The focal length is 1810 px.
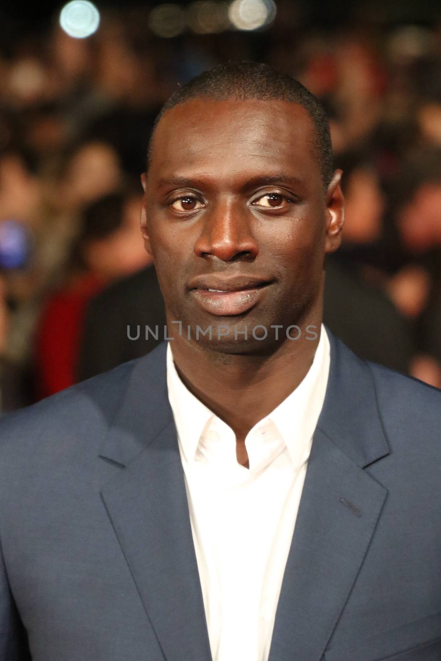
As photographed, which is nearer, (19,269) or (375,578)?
(375,578)

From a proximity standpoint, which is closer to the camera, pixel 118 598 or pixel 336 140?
pixel 118 598

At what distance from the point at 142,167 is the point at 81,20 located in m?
3.77

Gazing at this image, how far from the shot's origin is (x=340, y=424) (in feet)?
11.1

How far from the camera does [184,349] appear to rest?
3.36m

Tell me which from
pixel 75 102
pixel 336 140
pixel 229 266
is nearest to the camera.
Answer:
pixel 229 266

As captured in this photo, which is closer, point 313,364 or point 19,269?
point 313,364

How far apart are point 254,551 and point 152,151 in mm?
753

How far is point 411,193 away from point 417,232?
0.58 ft

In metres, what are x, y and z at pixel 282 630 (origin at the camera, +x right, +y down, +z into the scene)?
(0.10, 0.50, 3.03)

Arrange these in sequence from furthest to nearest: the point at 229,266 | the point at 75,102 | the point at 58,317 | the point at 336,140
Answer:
1. the point at 75,102
2. the point at 336,140
3. the point at 58,317
4. the point at 229,266

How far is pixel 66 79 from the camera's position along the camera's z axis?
1170 centimetres

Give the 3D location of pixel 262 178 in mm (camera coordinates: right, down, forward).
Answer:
(71, -255, 3031)

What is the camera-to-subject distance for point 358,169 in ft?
26.5

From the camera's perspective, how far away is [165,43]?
13.8m

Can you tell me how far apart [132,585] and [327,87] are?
30.2 feet

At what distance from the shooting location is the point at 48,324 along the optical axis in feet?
23.2

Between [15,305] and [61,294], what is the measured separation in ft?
4.05

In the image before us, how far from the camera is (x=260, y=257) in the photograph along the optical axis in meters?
3.08

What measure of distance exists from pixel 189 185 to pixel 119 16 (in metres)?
10.6

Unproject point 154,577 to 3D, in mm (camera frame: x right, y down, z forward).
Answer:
(-113, 425, 3113)

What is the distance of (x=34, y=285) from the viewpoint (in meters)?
8.66

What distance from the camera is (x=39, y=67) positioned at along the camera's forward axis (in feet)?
38.7
